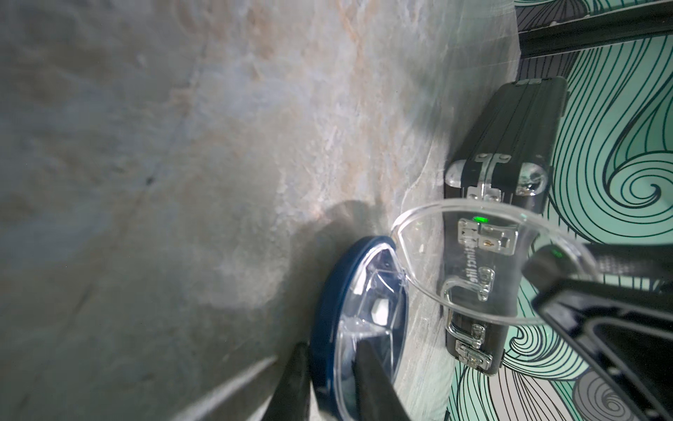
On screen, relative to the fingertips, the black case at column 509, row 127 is higher.
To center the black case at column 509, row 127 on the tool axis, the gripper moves 15.5 cm to the right and 5.8 cm up.
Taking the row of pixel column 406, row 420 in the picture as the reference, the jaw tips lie above it.
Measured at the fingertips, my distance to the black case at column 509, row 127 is 22.5 cm.
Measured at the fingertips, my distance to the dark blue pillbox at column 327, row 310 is 1.6 cm.
